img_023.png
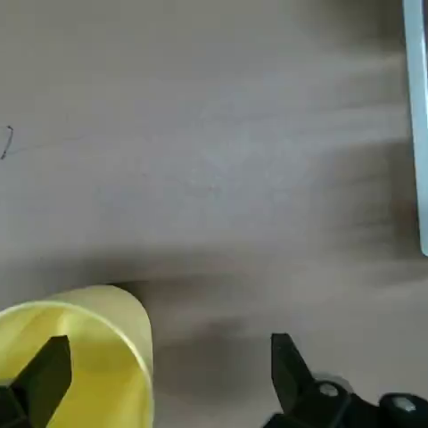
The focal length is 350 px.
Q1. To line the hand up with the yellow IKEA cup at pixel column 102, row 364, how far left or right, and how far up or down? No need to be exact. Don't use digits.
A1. Left by four centimetres and down by four centimetres

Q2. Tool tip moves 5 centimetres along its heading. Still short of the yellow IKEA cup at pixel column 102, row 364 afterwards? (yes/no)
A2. No

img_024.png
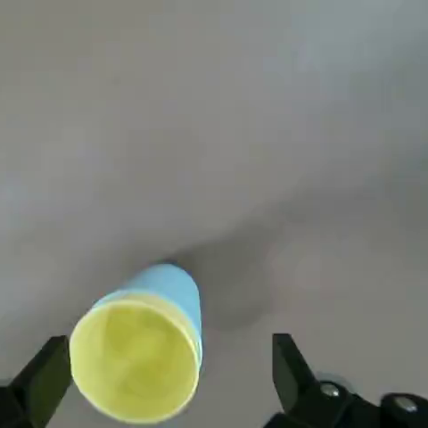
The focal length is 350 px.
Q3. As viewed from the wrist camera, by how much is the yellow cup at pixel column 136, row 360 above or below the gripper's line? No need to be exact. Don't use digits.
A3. Down by four centimetres

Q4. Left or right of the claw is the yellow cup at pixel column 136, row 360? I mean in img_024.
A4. Left

